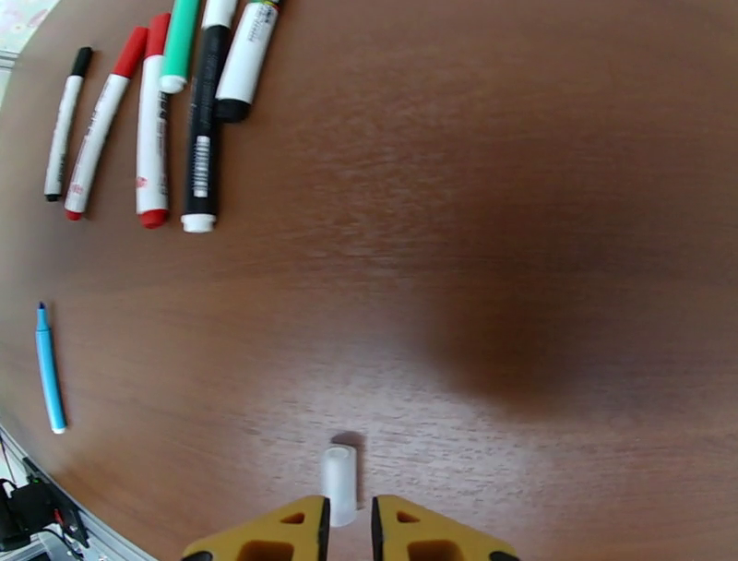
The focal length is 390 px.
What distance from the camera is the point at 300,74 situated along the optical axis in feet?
0.487

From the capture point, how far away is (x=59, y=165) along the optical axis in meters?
0.223

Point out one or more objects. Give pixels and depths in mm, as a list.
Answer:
- pale cap [338,471]: 154 mm

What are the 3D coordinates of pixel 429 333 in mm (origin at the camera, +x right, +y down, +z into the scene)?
(26, 9, 143)

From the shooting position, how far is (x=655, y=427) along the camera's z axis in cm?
11.3

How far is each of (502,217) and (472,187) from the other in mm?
15

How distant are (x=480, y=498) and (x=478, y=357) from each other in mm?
62

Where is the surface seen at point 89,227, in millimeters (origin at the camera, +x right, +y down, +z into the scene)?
(-189, -58, 219)

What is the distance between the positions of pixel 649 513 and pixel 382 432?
0.438 ft

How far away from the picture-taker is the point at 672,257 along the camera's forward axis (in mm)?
105

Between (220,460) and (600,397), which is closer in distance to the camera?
(600,397)

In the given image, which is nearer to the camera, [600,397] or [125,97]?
[600,397]

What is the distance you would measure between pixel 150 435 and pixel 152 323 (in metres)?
0.077

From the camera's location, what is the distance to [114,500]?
0.256 metres

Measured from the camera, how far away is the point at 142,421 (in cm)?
21.6

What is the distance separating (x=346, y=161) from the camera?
14.7 cm

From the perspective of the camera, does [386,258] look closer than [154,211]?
Yes

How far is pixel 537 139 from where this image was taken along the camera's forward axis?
0.119 metres
